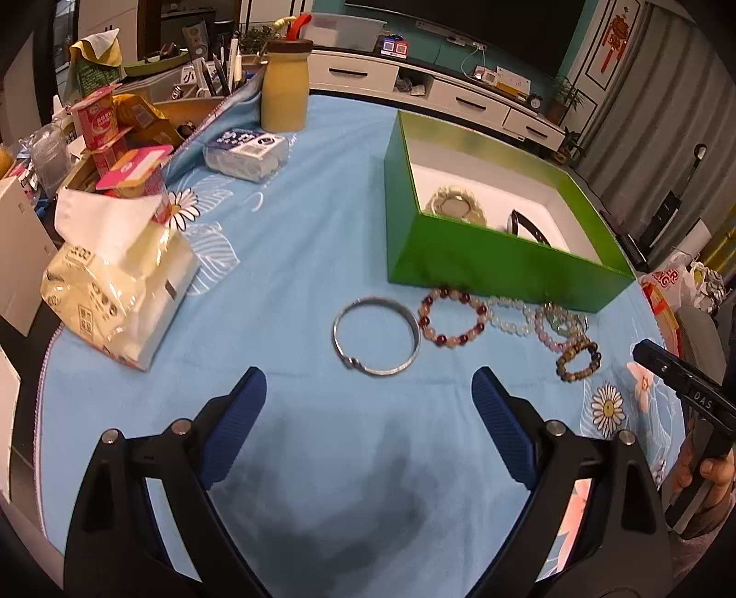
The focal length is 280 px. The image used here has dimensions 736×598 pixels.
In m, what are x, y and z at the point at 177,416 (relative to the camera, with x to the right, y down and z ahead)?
(-0.119, 0.078, 0.134)

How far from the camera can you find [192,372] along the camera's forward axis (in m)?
0.152

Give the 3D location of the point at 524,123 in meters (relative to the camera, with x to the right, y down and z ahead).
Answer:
(1.170, -1.256, 1.596)

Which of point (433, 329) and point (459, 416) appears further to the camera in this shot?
point (433, 329)

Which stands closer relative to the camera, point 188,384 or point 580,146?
point 188,384

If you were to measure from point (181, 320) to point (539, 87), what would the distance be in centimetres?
264.7

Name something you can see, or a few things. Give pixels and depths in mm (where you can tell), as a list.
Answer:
- red bead bracelet (452, 318)
- tissue pack (120, 285)
- clear bead bracelet (511, 315)
- silver bangle (376, 337)
- white packet (246, 154): 246 mm
- brown bead bracelet (578, 359)

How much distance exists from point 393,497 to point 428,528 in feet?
0.110

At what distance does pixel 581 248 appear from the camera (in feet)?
0.983

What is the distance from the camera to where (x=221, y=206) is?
237 millimetres

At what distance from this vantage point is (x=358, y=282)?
0.219 meters

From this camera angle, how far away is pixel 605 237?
0.842ft

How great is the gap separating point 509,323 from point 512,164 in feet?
0.787

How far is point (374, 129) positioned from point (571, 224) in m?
0.329

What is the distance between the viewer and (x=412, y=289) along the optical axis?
22.7 centimetres

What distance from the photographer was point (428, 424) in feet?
0.548

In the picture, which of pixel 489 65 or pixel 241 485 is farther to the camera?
pixel 489 65

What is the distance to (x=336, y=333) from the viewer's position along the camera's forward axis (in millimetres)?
191
